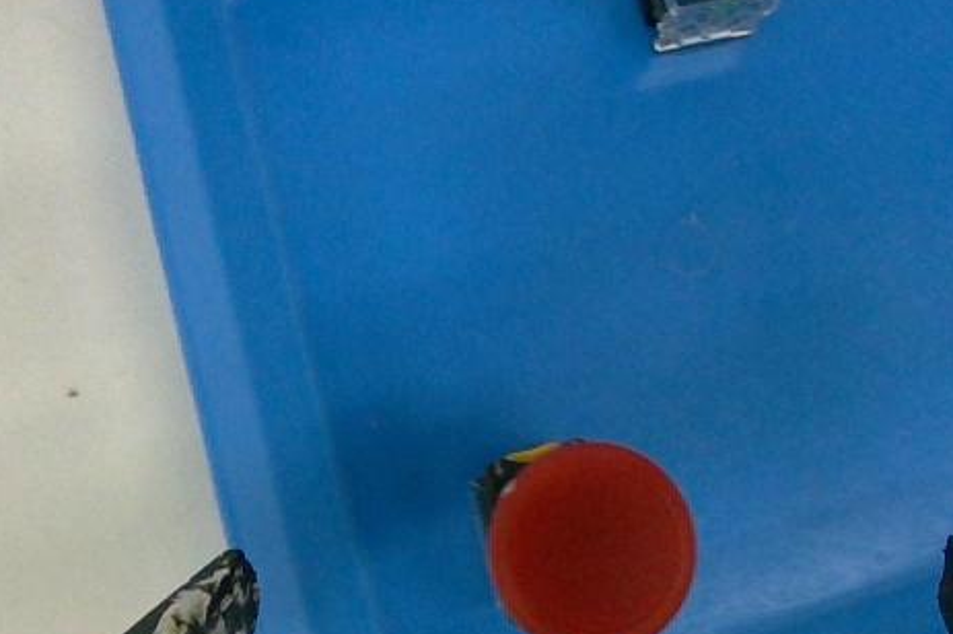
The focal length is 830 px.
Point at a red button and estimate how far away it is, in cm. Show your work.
Pixel: (589, 546)
Endpoints: (489, 565), (696, 532)
Size in the image = √((696 - 489)² + (565 - 532)²) = 210 px
Physical size ≈ 3.8 cm
Distance from the camera = focal length × physical size / size in the image = 830 × 3.8 / 210 = 15.0 cm
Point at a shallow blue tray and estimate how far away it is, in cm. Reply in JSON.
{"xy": [250, 495], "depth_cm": 18.7}
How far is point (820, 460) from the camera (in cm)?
23.6
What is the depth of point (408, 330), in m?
0.23
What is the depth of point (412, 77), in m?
0.24
